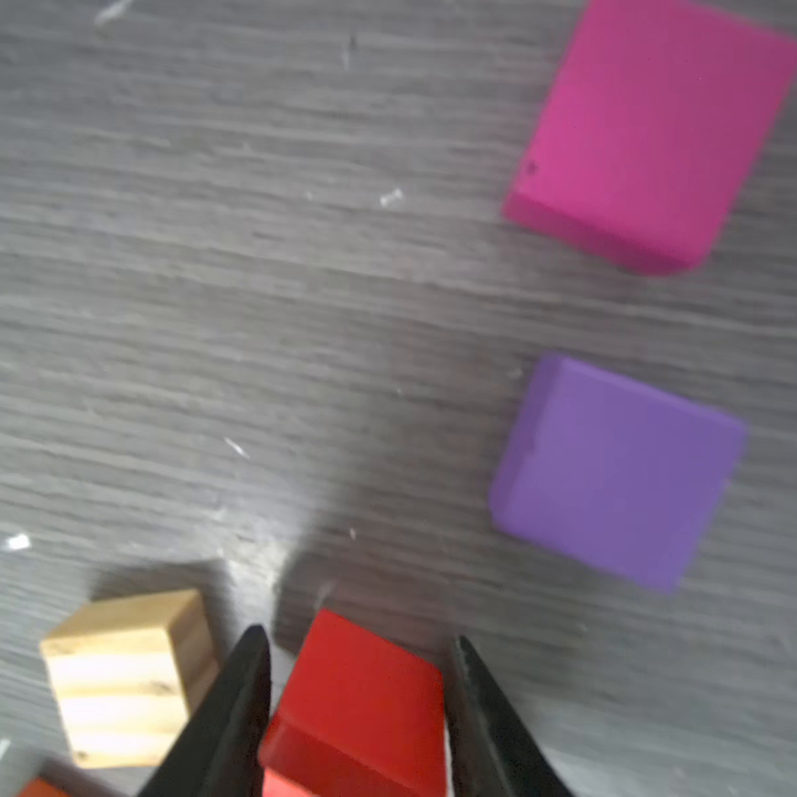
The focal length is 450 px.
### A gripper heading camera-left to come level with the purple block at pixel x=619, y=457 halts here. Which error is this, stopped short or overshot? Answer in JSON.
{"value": "overshot"}

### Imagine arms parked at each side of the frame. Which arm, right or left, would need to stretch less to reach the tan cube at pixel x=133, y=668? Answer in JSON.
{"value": "left"}

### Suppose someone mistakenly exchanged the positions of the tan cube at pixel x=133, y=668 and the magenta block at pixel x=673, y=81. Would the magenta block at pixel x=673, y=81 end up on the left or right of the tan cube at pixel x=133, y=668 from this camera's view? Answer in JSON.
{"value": "left"}

